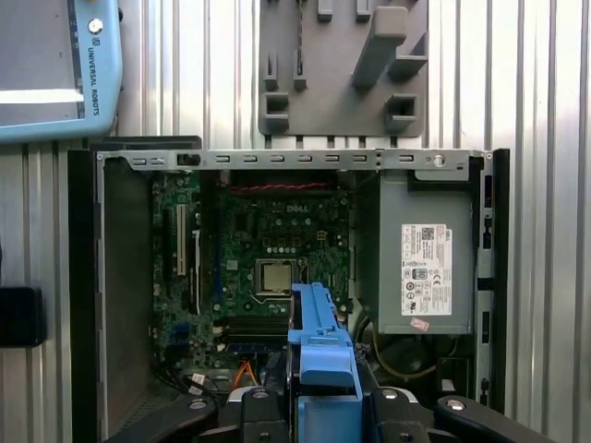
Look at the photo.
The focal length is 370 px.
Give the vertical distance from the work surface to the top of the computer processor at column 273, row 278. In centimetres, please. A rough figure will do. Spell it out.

Two centimetres.

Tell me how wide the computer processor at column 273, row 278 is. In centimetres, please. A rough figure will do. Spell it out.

Five centimetres.

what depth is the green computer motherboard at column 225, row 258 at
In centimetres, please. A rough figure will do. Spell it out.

Forty-five centimetres.

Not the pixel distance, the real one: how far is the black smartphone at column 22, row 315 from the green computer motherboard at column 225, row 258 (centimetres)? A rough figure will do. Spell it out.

Twenty-seven centimetres.

